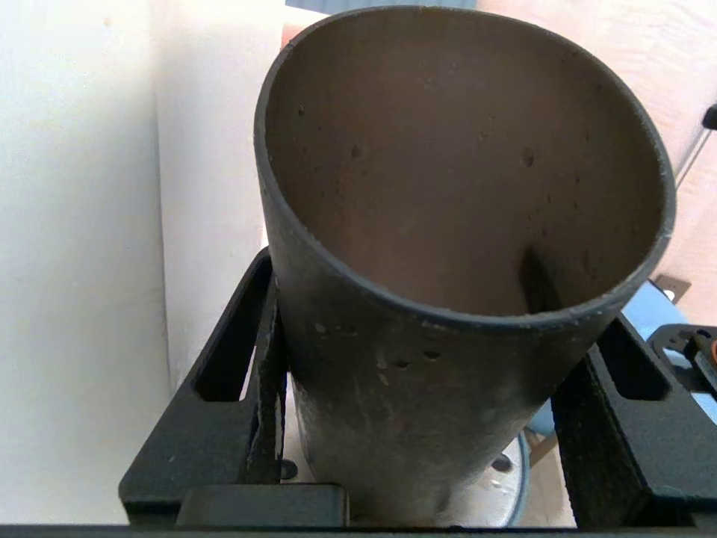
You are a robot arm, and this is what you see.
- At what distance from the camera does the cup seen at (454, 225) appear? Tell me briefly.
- The camera is 14.0 cm from the cup seen at (454, 225).
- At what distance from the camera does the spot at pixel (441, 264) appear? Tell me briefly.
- The camera is 14.9 cm from the spot at pixel (441, 264).
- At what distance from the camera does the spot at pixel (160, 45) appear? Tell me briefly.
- The camera is 9.5 cm from the spot at pixel (160, 45).
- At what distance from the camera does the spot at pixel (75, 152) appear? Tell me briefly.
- The camera is 8.8 cm from the spot at pixel (75, 152).
